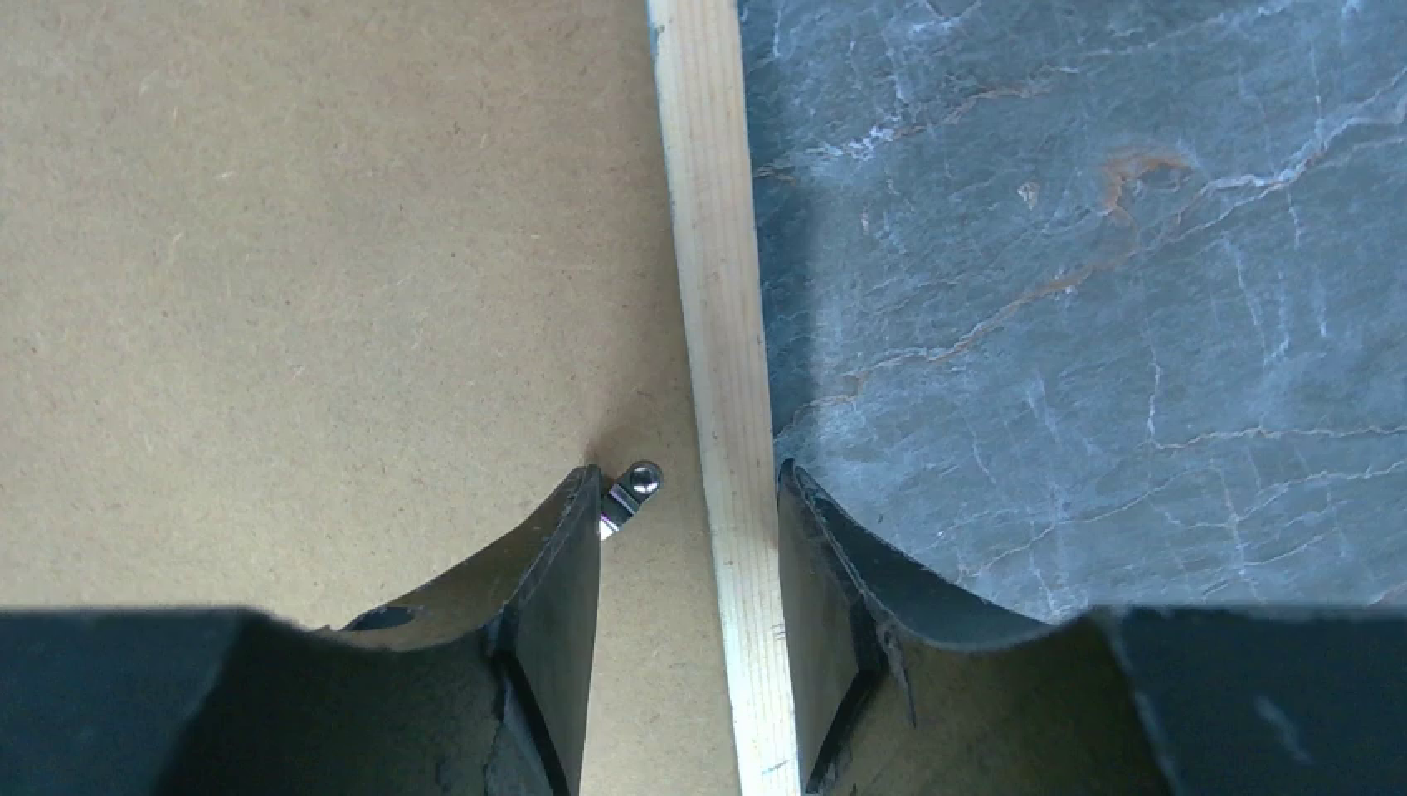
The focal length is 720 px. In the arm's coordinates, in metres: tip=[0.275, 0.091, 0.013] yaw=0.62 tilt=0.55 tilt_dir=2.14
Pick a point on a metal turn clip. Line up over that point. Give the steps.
Metal turn clip: pixel (631, 493)
Spot straight below the gripper: (691, 470)
Offset right in the picture: about -0.013 m
Offset up in the picture: about -0.004 m
Picture right, in the arm's axes = (cos(yaw), sin(yaw)) = (cos(0.62), sin(0.62)) = (0.814, 0.581)
Picture up, in the arm's axes = (-sin(yaw), cos(yaw)) = (-0.581, 0.814)
Move = offset right * picture right + offset up * picture up = -0.013 * (0.814, 0.581) + (-0.004) * (-0.581, 0.814) = (-0.008, -0.011) m
Goal = tip + move = (0.275, 0.091) + (-0.008, -0.011) = (0.267, 0.080) m
Length of the move = sqrt((-0.008)^2 + (-0.011)^2) = 0.014 m
Lined up already (within 0.02 m)? 0.014 < 0.02, so yes
